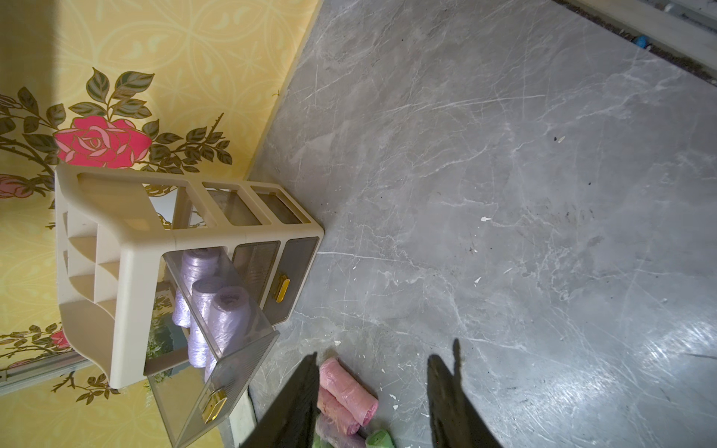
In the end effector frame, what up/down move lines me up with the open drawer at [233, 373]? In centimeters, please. down by 14.4 centimetres
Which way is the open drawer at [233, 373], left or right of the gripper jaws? left
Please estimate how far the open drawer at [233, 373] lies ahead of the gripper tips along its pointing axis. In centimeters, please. 9.8 centimetres
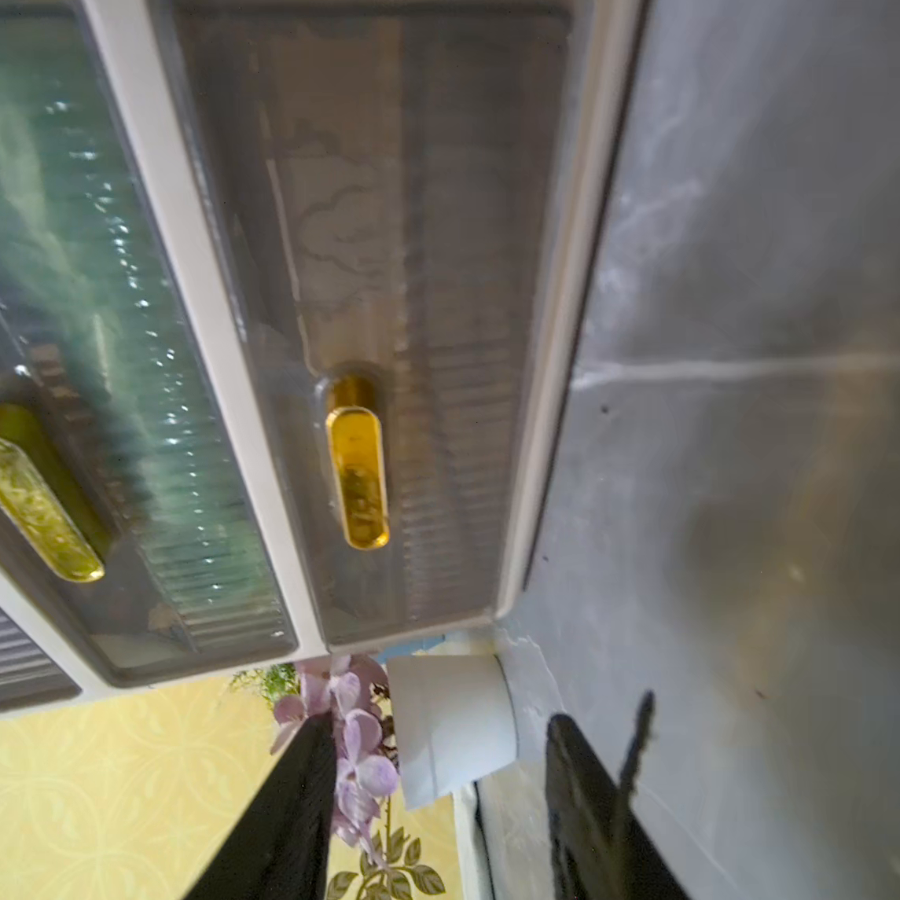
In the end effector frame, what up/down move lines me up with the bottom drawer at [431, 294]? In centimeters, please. up by 6.3 centimetres
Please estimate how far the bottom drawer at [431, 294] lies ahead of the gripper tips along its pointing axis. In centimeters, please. 5.4 centimetres
